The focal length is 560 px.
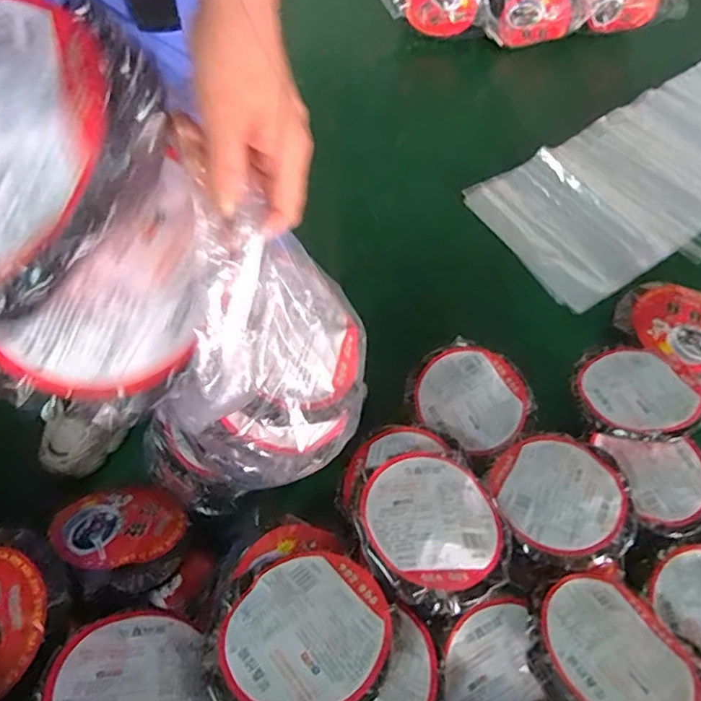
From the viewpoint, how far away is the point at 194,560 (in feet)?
2.231

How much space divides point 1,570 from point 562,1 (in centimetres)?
131.3

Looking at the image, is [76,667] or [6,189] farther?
[76,667]

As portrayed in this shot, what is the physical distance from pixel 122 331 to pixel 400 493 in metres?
0.390

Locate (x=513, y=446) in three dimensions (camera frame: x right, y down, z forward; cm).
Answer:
(21.1, 12.3, 72.9)

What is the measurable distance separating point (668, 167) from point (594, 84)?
284 millimetres

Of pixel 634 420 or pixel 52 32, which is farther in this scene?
pixel 634 420

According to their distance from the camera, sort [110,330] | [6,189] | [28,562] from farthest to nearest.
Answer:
[28,562], [110,330], [6,189]

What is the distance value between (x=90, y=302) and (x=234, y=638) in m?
0.353

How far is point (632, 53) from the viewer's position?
1203 millimetres

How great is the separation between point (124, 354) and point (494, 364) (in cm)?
58.8

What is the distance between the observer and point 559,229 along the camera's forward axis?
0.976m

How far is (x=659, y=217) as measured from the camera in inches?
38.95

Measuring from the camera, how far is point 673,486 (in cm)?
72.0

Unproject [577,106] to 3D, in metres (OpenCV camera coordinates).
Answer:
(0.501, -0.538, 1.208)

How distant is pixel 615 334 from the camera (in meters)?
0.856

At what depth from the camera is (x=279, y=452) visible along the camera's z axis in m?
0.461

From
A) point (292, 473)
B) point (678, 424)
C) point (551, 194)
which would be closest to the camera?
point (292, 473)

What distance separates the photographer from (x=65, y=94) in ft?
0.868

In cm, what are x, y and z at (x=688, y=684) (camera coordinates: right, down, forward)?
(32.3, 31.8, 54.3)

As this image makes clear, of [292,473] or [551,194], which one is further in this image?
[551,194]

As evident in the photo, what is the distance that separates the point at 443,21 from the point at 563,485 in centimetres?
99.0

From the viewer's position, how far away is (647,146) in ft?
3.564
